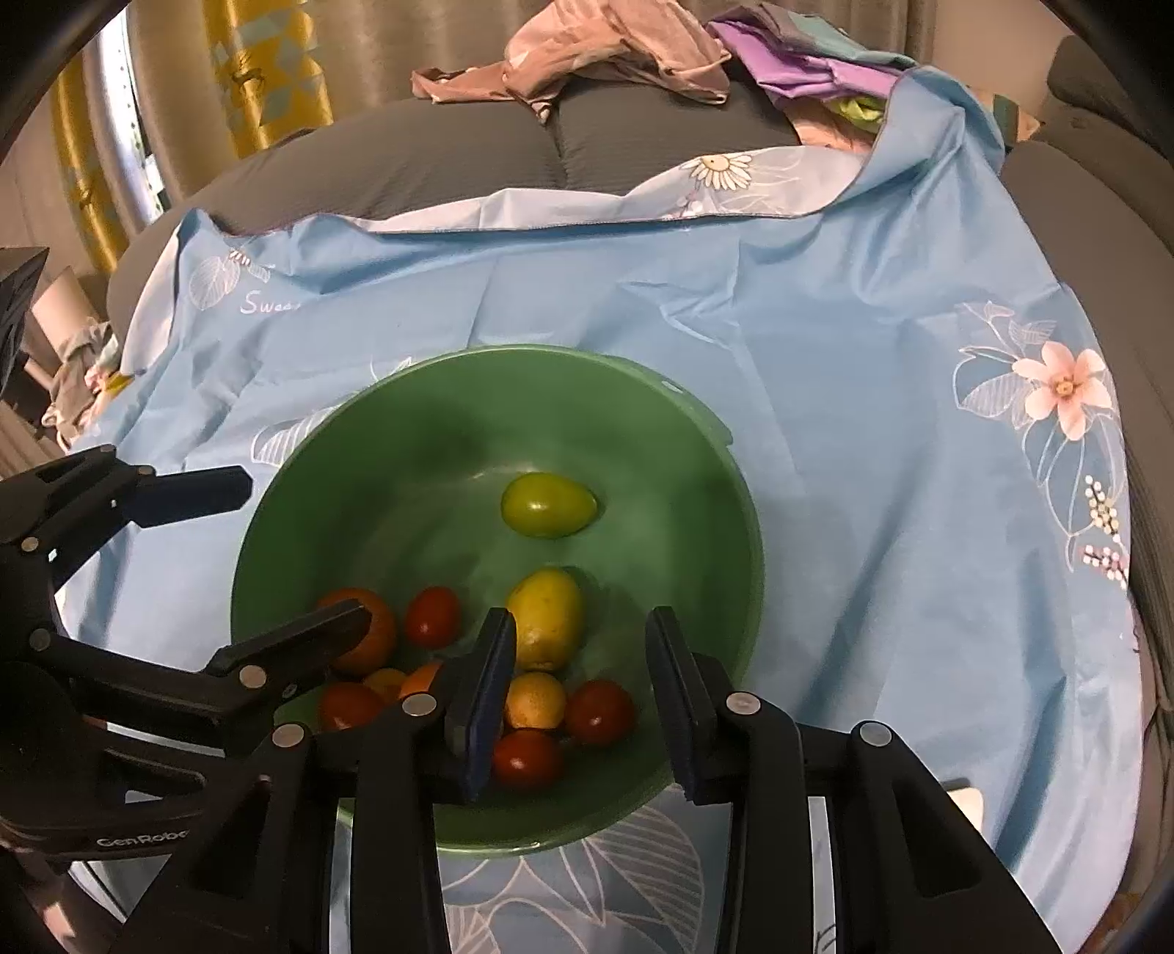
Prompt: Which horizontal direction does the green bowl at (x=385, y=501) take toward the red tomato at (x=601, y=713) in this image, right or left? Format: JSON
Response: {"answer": "right"}

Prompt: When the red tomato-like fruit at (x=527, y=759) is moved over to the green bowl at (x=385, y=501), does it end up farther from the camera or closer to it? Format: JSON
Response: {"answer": "farther"}

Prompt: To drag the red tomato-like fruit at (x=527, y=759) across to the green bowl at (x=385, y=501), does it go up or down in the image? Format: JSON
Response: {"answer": "up"}

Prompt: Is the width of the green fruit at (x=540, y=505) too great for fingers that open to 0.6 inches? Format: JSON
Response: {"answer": true}

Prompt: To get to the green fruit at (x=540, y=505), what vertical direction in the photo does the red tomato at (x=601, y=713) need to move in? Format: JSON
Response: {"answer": "up"}

